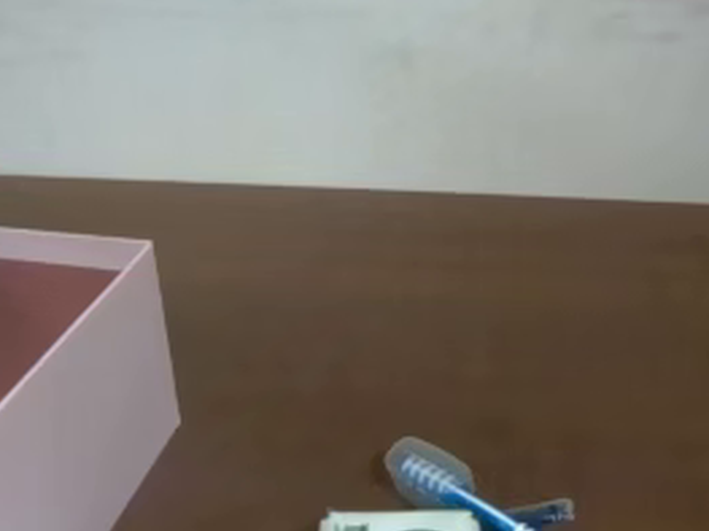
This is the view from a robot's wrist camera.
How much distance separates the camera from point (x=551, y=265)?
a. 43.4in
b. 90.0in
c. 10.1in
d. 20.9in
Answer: d.
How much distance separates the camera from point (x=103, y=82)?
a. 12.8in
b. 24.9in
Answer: b.
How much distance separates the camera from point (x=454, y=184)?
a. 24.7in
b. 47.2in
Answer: a.
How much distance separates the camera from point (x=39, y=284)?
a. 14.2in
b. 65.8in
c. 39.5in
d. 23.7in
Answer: a.
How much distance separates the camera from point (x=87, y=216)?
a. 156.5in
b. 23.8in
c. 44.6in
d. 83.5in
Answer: b.
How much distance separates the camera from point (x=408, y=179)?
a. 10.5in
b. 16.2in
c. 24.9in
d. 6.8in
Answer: c.
